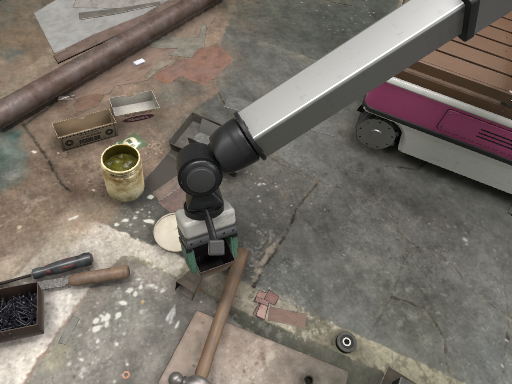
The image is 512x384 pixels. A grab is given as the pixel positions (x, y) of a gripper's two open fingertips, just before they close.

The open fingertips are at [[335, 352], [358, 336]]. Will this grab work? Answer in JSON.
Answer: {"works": true}

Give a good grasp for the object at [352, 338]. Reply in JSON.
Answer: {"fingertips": [[334, 329], [357, 355]]}

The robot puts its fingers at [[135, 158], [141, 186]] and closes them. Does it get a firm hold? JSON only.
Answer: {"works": true}

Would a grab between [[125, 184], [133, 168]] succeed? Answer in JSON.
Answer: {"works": false, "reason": "slips"}

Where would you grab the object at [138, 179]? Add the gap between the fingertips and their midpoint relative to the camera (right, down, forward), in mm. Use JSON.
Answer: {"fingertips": [[131, 165], [150, 172]], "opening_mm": 45, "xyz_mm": [-259, -52, 958]}

